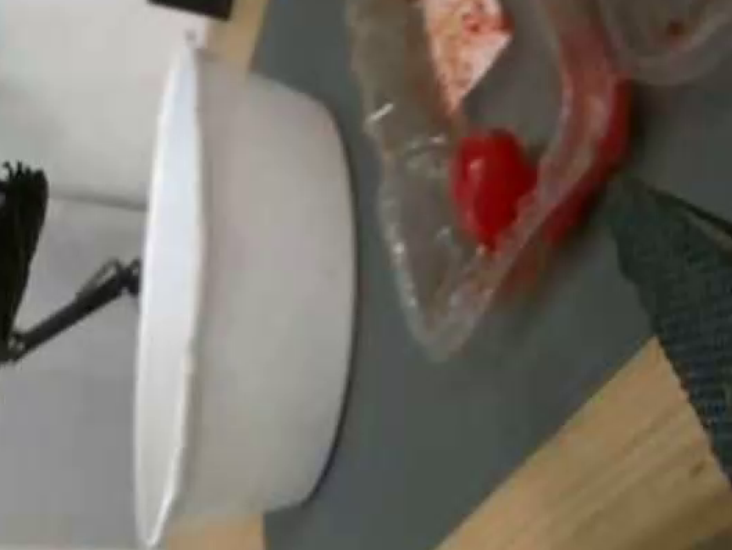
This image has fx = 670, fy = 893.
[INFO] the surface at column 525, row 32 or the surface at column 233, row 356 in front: the surface at column 525, row 32
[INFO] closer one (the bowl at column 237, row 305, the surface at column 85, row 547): the bowl at column 237, row 305
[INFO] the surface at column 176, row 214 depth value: 0.498 m
